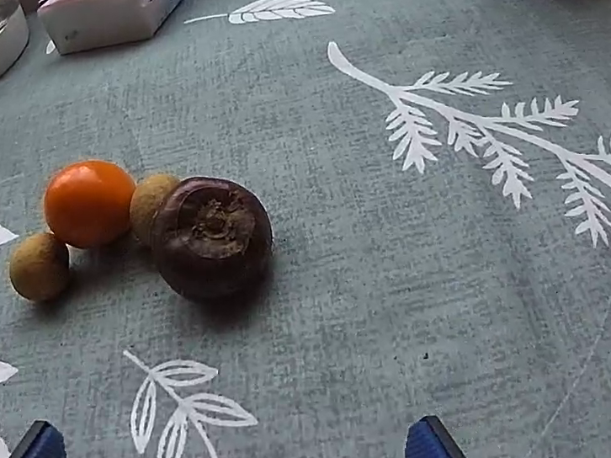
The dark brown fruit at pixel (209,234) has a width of 4.0 cm.
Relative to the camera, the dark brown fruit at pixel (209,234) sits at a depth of 17.2 cm.
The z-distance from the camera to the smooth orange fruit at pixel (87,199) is 19.6 cm.
